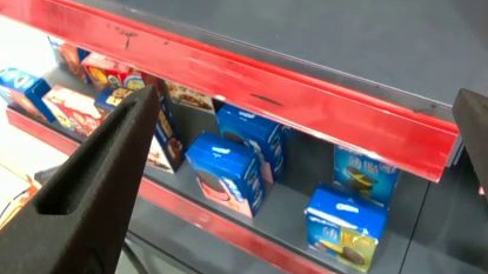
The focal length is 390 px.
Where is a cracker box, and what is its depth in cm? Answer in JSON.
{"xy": [347, 219], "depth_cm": 49.8}
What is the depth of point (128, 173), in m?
0.096
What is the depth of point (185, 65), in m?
0.310
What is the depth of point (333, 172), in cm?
63.3
